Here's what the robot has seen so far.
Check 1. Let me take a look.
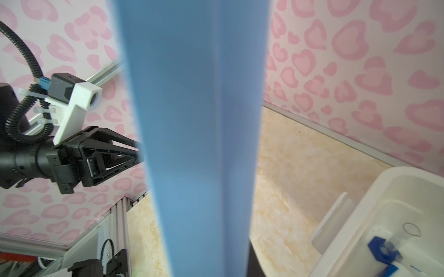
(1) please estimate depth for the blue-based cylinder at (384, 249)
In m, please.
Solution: 0.286m.
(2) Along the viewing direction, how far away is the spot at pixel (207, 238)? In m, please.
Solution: 0.062m.
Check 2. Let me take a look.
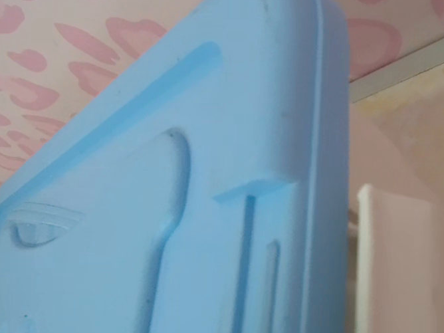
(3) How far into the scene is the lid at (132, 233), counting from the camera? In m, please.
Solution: 0.142m.
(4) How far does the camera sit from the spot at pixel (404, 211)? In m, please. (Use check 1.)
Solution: 0.250m.
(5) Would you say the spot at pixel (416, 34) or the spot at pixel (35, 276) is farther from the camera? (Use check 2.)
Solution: The spot at pixel (416, 34).
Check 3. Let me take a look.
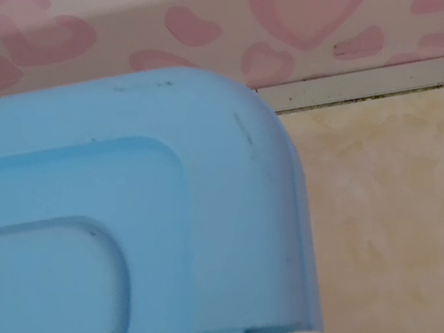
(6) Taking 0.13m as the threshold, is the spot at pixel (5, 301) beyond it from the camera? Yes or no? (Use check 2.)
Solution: Yes.
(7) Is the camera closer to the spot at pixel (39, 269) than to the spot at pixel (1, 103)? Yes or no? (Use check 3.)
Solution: Yes.
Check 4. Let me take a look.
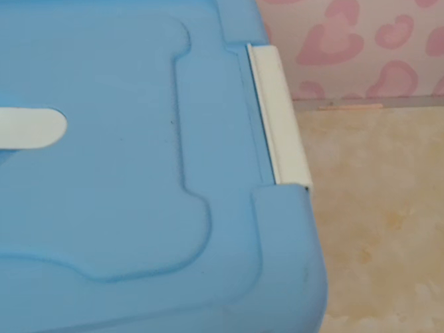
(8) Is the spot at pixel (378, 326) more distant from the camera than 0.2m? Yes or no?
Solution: Yes.
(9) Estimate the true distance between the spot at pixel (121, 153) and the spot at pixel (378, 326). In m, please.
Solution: 0.244m.
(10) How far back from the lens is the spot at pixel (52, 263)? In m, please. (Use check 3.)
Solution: 0.124m.
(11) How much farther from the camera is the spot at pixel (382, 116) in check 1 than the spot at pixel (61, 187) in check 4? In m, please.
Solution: 0.152m.
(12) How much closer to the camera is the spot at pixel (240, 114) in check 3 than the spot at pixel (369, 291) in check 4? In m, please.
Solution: 0.236m.
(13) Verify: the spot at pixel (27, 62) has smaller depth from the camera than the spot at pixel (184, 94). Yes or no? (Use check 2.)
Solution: No.
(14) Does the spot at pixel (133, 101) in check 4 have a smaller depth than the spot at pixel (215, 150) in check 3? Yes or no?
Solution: No.
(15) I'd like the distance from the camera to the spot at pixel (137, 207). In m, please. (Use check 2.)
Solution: 0.144m.
